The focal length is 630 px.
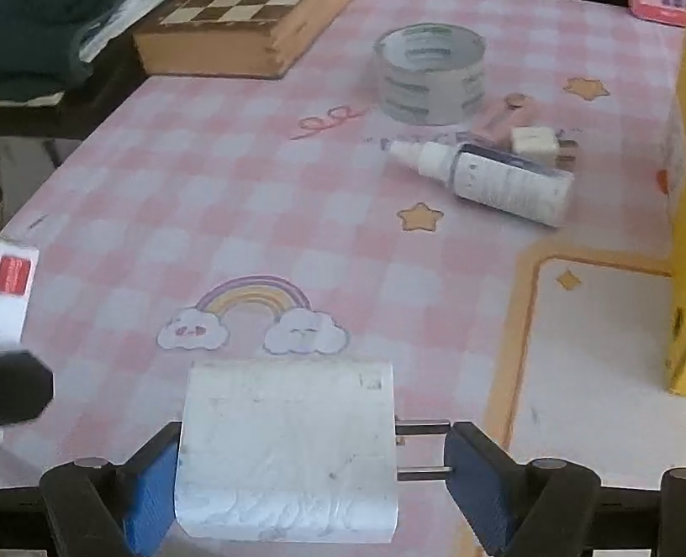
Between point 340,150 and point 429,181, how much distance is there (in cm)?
7.1

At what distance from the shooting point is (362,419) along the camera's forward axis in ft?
0.43

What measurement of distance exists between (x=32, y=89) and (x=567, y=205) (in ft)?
1.58

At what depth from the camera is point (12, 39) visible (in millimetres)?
528

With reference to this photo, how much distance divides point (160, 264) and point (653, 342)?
0.942 feet

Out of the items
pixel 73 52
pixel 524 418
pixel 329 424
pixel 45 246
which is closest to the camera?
pixel 329 424

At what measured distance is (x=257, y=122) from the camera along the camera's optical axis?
468 mm

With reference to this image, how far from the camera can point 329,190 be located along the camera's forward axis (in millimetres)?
402

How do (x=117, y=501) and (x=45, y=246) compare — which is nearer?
(x=117, y=501)

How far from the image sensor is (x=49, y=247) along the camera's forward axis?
40.0 centimetres

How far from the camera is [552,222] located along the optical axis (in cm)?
34.5

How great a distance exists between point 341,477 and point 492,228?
10.40 inches

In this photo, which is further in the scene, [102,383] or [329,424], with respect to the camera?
[102,383]

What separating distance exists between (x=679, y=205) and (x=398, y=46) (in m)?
0.24

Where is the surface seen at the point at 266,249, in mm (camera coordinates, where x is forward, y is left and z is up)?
(371, 46, 17)

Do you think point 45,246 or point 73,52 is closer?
point 45,246

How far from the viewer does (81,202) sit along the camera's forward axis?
1.412 feet

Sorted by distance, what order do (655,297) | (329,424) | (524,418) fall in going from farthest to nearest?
1. (655,297)
2. (524,418)
3. (329,424)

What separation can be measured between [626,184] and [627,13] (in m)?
0.28

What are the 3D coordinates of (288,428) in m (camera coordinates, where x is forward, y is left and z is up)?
(0.128, 0.011, -0.031)

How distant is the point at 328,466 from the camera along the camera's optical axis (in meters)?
0.12

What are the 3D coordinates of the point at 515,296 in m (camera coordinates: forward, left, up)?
(0.326, -0.092, -0.009)

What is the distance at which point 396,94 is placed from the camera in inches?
16.97
